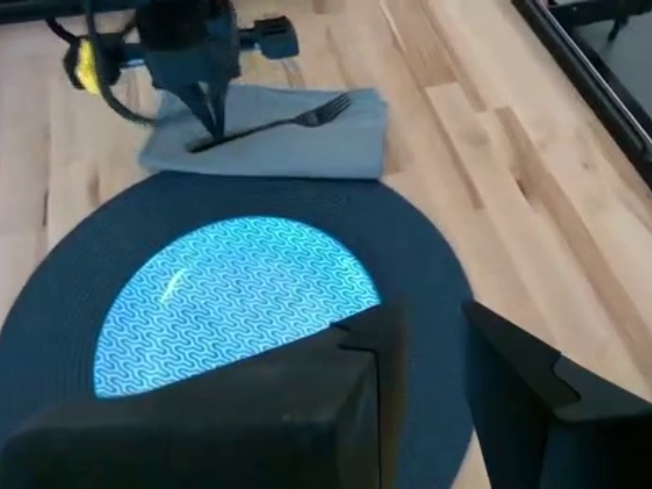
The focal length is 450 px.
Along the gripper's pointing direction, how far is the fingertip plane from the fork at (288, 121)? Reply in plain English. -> In the pointing direction, the distance still to close between the jaws and the fork at (288, 121) is 39 cm.
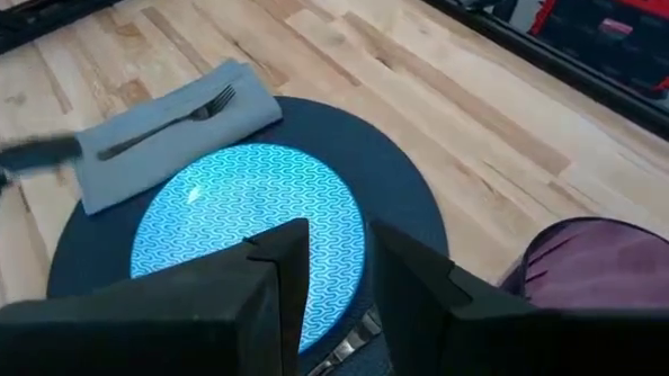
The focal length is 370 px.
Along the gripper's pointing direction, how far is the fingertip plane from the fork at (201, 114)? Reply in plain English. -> In the pointing direction, the distance still to close between the jaws and the fork at (201, 114) is 35 cm.
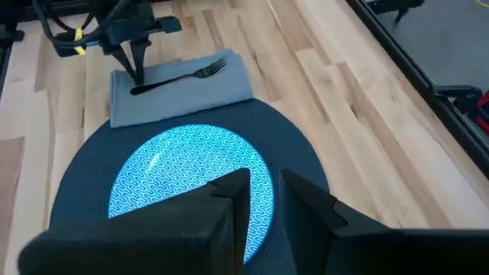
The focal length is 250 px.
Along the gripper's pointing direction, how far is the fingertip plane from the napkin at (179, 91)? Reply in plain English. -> In the pointing direction, the distance still to close between the jaws and the napkin at (179, 91) is 34 cm.
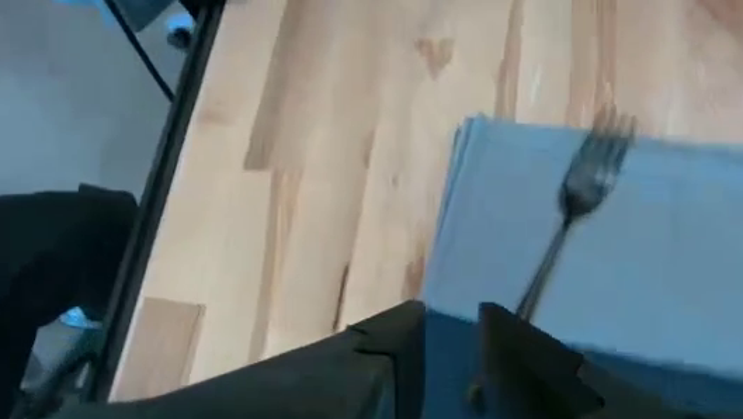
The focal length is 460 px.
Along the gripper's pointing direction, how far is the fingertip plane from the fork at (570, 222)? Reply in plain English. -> In the pointing direction, the distance still to close between the jaws and the fork at (570, 222) is 14 cm.
